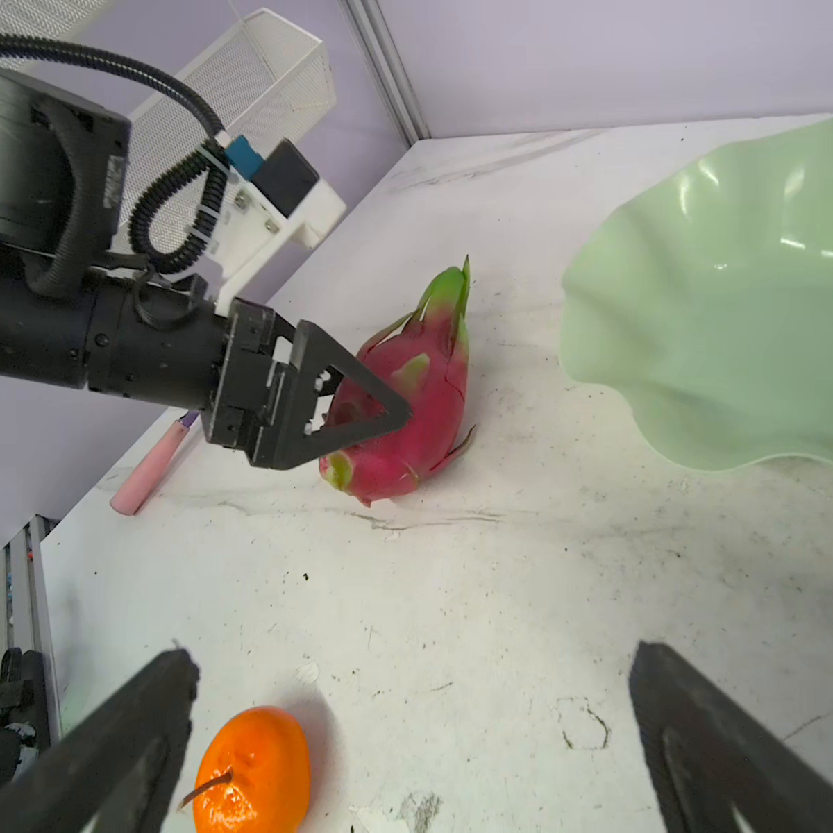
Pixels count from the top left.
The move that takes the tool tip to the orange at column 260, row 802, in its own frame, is 69mm to the left, 176mm down and 60mm forward.
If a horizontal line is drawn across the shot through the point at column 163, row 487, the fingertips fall below it.
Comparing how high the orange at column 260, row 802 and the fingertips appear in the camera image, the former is lower.
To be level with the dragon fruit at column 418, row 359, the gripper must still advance 218mm.
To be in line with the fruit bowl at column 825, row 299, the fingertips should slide 247mm to the right.
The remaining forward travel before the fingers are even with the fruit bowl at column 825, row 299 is 205mm.
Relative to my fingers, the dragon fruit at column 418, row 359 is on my right.
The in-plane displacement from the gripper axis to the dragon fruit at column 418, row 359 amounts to 10mm to the right and 25mm down.
